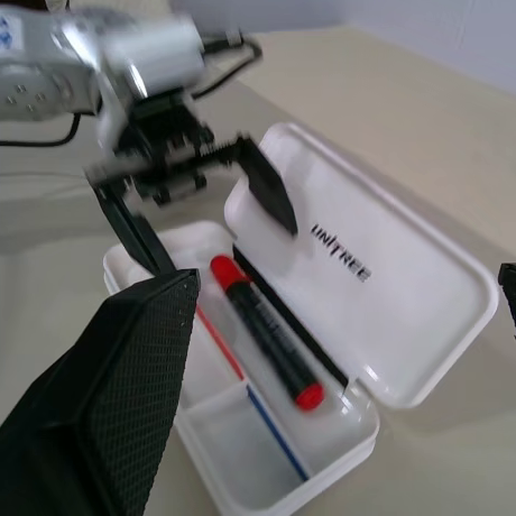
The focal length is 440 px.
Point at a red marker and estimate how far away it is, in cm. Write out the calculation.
Location: (280, 352)
Endpoints: (255, 339), (277, 324)
Apparent size = sqrt((277 - 255)**2 + (339 - 324)**2) = 27 px
Real size ~ 1.6 cm
Depth = focal length * real size / apparent size = 440 * 1.6 / 27 = 26.1 cm
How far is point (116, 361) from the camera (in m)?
0.063
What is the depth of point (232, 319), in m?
0.282
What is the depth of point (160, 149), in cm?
23.7
